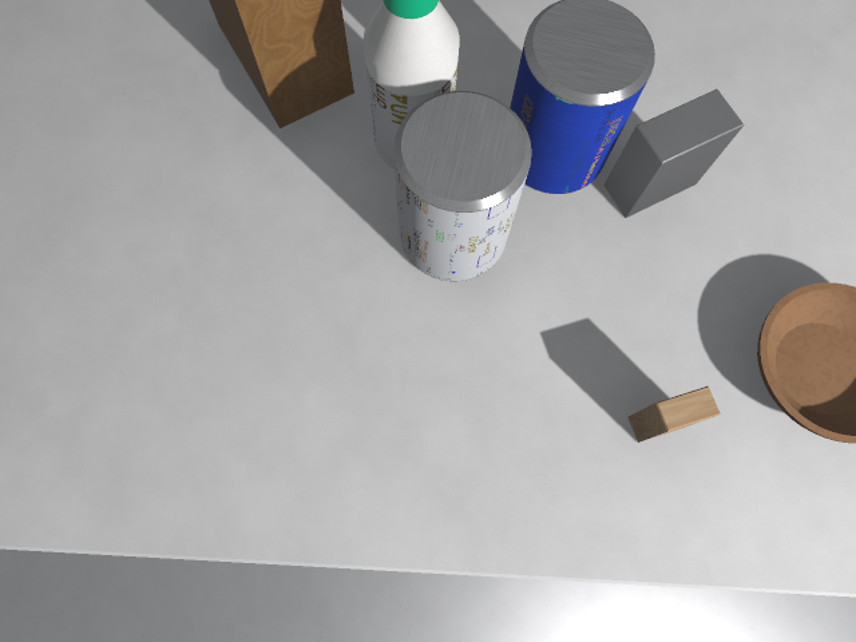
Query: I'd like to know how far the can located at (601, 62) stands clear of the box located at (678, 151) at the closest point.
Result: 0.007 metres.
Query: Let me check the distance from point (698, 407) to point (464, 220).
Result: 0.167 metres.
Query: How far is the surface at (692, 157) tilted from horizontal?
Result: 90 degrees.
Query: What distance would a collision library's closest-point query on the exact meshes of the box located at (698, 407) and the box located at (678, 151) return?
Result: 0.130 metres.
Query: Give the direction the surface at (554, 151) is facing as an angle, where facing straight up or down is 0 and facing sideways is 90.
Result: 90 degrees.
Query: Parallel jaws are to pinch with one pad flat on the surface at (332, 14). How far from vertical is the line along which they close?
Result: 90 degrees.
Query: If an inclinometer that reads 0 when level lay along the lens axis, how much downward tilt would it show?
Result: 73 degrees.
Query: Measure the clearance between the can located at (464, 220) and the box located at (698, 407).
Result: 0.130 metres.
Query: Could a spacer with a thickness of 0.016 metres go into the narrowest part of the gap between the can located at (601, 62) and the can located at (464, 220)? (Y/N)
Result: Y.
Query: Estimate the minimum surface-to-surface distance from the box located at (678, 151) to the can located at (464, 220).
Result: 0.076 metres.
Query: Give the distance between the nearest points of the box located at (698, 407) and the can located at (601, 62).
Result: 0.157 metres.
